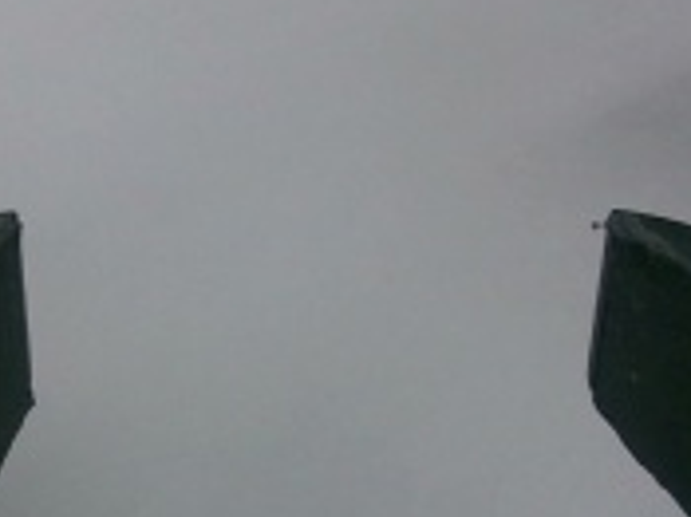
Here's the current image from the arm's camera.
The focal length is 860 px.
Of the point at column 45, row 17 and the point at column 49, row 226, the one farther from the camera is the point at column 45, row 17.
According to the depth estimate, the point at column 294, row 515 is 21.8 centimetres from the camera.
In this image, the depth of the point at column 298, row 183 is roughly 32.0 centimetres.
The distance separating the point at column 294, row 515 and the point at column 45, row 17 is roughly 28.1 centimetres.
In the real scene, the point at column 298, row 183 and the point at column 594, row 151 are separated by 12.8 centimetres, point to point.
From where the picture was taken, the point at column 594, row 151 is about 36.4 centimetres away.
